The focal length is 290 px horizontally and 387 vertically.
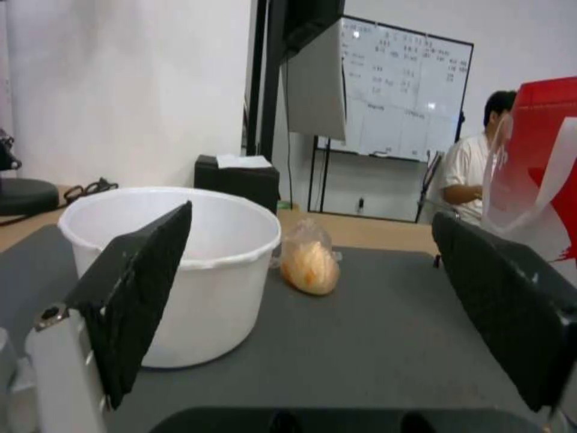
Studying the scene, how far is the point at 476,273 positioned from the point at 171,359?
0.861 ft

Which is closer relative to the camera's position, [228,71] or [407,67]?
[228,71]

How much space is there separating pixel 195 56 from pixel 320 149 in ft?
7.614

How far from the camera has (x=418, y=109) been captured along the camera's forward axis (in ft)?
9.862

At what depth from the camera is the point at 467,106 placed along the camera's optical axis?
3.120 metres

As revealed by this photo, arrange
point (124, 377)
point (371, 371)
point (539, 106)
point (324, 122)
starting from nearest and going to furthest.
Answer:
point (124, 377) → point (371, 371) → point (539, 106) → point (324, 122)

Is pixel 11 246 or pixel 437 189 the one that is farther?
pixel 437 189

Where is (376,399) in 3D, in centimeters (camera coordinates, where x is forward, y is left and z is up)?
(28.5, -8.6, -13.6)

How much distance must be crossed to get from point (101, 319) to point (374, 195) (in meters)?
3.398

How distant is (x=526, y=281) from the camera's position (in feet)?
0.261

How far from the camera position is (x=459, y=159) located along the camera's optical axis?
6.714ft

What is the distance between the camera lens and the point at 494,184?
47.0 cm

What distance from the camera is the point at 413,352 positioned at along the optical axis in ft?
1.165

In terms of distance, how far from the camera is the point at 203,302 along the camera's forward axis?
0.855ft

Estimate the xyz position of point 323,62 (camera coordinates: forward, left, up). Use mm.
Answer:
(1738, -202, 684)

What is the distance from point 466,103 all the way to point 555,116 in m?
3.222

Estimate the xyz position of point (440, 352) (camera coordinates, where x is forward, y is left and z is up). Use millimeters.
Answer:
(366, -191, -130)

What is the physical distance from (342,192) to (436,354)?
2917mm

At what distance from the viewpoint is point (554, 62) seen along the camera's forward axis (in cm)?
319.9

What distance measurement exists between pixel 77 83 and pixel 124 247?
80.6 centimetres

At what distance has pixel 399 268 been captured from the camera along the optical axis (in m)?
0.582

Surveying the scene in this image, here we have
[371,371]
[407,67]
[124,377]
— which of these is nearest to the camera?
[124,377]
